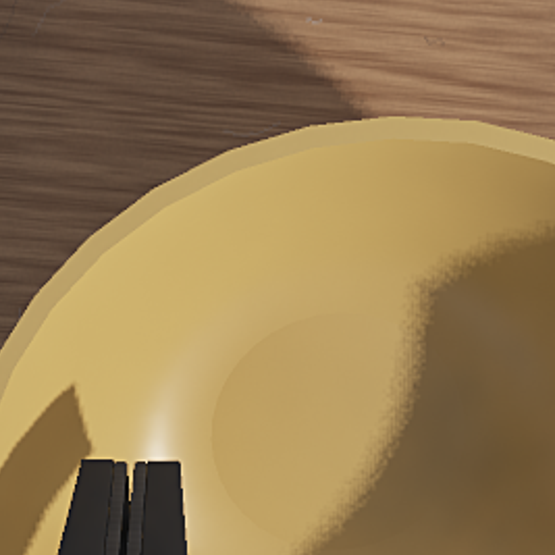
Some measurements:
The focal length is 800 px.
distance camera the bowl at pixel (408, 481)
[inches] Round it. 7 in
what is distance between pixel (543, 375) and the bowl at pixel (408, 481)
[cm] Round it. 3 cm
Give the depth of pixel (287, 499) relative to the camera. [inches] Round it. 7 in
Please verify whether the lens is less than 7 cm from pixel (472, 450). no
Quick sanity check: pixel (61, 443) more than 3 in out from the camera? yes
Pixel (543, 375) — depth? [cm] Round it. 16 cm
